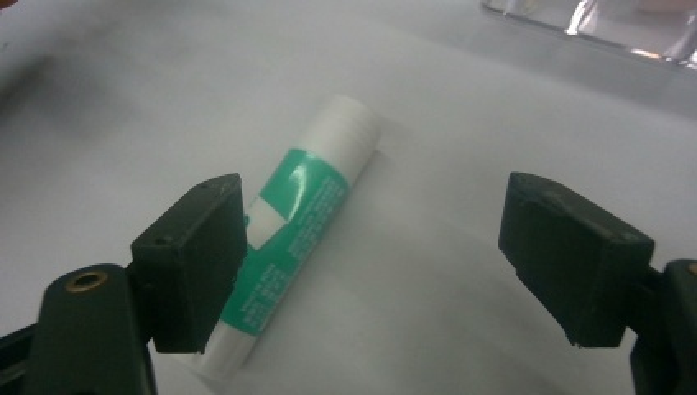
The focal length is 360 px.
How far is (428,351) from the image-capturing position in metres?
0.11

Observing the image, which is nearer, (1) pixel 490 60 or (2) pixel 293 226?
(2) pixel 293 226

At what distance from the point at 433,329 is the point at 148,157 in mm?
140

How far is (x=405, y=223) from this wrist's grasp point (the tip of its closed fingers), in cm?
1.8

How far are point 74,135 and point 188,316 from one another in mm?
160

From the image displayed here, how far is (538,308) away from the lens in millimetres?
107

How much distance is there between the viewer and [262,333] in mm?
117

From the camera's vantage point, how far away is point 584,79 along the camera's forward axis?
0.14m

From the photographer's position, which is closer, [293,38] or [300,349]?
[300,349]

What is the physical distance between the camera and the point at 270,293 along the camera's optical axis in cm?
10.7

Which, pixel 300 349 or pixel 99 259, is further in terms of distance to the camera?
pixel 99 259

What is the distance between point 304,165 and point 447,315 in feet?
0.21

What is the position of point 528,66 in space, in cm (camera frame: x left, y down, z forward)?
(-7.6, -5.5, 14.9)

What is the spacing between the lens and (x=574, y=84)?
0.14 meters

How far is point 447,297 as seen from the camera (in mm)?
113

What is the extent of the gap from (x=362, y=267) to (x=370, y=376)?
0.03 meters

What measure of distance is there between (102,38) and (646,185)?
0.28 metres

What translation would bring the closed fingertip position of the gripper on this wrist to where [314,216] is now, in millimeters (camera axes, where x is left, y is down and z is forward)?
(19, 0, 1)

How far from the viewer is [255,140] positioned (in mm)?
155

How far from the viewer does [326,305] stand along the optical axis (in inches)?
4.63

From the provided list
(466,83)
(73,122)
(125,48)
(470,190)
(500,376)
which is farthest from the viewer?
(125,48)

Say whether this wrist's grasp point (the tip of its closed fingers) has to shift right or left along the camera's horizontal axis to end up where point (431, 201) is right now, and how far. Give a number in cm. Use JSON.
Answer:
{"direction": "right", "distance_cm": 2.1}

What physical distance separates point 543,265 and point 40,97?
0.25 meters

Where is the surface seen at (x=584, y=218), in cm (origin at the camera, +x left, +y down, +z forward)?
(-4.7, 0.4, 7.1)

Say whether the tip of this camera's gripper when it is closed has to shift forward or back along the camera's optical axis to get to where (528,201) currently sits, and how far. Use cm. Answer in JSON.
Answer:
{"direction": "back", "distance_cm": 2.7}

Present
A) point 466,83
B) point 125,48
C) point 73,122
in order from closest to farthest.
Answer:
point 466,83 → point 73,122 → point 125,48

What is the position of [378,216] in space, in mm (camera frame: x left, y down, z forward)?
(-11, 7, 129)
